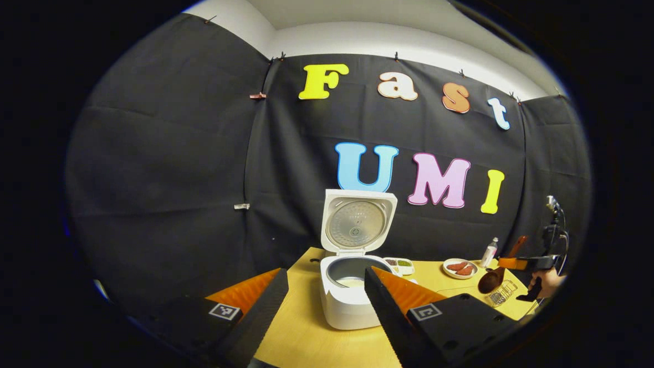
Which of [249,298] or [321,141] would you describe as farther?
[321,141]

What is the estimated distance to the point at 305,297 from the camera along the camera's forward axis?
489 mm

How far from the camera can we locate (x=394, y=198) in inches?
20.96

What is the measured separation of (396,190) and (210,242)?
0.999 metres

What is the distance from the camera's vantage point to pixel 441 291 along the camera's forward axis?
46.5 centimetres

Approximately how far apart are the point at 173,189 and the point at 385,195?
0.802m

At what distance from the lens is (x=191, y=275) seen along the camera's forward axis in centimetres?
53.9

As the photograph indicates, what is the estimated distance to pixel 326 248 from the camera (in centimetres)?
57.5

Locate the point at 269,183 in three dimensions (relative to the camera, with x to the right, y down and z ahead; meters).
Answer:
(-0.336, -0.007, 0.990)

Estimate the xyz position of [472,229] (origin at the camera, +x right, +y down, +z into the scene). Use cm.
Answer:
(83.5, 28.5, 72.6)

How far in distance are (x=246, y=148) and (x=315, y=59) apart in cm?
82.5

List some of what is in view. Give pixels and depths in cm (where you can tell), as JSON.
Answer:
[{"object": "white rice cooker", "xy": [345, 311], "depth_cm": 30.2}, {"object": "wire chopstick holder", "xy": [501, 294]}]

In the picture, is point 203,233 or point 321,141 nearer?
point 203,233

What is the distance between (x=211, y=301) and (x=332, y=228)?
0.514 metres

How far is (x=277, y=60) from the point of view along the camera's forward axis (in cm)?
95.4

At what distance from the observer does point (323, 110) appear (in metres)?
0.928

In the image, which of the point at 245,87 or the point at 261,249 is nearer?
the point at 245,87

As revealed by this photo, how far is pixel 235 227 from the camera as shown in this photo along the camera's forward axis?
34.84 inches
